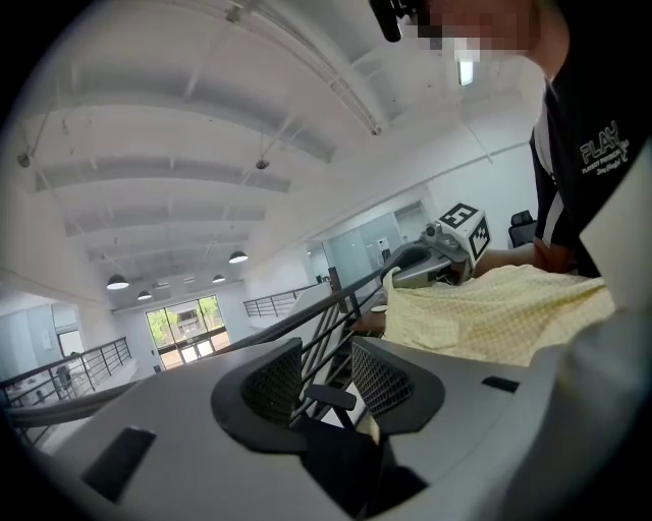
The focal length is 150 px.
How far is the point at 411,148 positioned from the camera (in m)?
2.178

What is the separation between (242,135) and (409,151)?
9.581 feet

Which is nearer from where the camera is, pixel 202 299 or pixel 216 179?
pixel 216 179

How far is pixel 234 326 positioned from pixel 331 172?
7.772 m

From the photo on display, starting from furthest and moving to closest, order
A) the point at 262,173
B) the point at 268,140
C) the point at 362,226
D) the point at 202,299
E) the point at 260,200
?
1. the point at 202,299
2. the point at 362,226
3. the point at 260,200
4. the point at 262,173
5. the point at 268,140

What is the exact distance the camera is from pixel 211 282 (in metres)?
5.978

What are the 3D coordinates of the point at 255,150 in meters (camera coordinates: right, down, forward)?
(-1.366, -2.165, 2.437)

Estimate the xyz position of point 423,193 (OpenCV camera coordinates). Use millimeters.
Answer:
(2621, -1838, 3554)

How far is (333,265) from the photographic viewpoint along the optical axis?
19.742ft

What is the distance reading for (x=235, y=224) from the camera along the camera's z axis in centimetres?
472.5

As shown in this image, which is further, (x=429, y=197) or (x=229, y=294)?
(x=229, y=294)

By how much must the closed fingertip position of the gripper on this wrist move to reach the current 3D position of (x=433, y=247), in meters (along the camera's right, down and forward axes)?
(0.169, -0.077, 0.114)

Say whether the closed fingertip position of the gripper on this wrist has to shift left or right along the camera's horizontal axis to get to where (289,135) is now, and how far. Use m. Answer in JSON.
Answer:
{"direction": "left", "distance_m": 0.641}

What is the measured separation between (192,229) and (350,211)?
4.560 m

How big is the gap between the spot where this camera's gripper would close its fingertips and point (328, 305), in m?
1.172

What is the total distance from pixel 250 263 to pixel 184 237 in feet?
9.253

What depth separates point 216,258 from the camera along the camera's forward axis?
5.762 metres

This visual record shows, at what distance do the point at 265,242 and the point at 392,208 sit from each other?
4.398 meters

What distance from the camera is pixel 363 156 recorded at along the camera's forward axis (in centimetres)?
272.8

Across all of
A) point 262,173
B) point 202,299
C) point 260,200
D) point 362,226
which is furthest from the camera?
point 202,299

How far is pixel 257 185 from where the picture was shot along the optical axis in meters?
3.335

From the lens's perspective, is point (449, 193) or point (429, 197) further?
point (429, 197)

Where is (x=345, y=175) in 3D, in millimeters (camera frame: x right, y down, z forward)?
(430, -1873, 3064)

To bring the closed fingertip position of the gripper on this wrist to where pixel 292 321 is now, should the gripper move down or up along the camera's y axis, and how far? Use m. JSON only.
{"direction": "down", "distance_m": 0.341}

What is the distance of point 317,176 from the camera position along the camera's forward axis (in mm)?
3489

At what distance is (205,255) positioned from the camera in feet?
16.283

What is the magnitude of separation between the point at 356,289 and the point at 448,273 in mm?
1433
